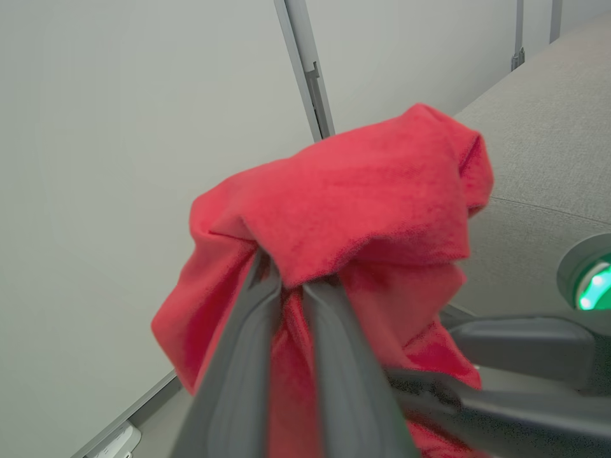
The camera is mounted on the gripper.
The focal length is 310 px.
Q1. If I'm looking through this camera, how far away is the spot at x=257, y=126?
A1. About 636 millimeters.

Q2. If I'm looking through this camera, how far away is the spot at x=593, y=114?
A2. About 428 millimeters.

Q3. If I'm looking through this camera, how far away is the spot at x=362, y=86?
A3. About 793 millimeters.

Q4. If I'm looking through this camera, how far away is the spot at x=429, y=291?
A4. About 95 millimeters.

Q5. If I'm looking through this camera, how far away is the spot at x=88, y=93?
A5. About 441 millimeters.

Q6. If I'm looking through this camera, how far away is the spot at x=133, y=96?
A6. About 480 millimeters.

